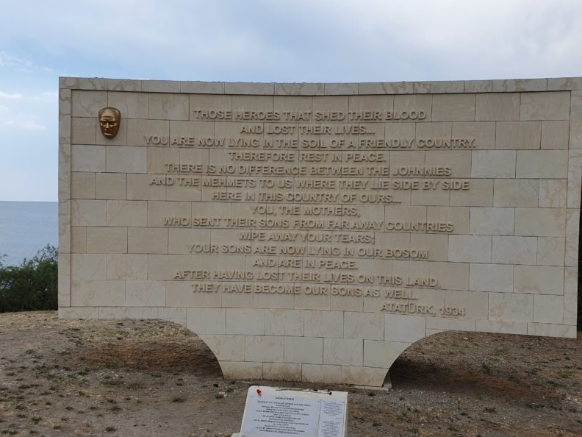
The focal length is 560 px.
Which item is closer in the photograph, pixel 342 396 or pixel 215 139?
pixel 342 396

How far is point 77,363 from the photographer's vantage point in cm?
1183

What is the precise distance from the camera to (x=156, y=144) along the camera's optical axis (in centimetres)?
1053

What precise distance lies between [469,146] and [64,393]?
8.40m

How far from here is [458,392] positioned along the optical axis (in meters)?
10.7

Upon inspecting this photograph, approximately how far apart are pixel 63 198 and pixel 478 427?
8.28m

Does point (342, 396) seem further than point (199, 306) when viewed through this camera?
No

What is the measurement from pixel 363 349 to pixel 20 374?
6.65m

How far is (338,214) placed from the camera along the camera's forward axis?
34.0ft

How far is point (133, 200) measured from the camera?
1052 cm

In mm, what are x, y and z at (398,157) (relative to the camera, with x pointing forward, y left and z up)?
(10248, -1969, 1121)

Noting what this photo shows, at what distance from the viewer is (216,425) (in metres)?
8.48

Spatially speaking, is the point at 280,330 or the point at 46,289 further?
the point at 46,289

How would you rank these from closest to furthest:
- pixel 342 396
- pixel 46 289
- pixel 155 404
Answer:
pixel 342 396 → pixel 155 404 → pixel 46 289

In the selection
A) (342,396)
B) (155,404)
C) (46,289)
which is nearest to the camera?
(342,396)

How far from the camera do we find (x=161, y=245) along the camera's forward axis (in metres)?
10.5

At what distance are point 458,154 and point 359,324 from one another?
3.56 m

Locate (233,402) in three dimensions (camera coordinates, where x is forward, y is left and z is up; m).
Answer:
(9.57, 1.00, -3.16)

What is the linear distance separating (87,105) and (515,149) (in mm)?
7836

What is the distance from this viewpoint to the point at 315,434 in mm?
7085

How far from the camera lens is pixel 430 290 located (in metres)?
10.1

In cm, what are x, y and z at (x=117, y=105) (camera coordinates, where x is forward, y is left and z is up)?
(1054, 325, 211)

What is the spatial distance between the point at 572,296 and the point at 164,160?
25.2ft
